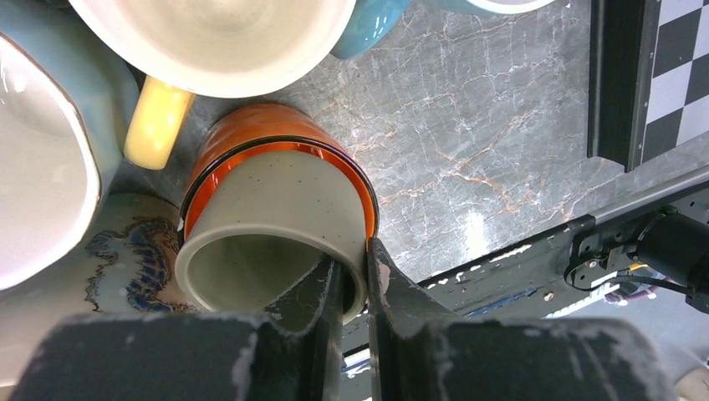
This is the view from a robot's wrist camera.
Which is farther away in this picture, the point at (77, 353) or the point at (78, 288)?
Farther: the point at (78, 288)
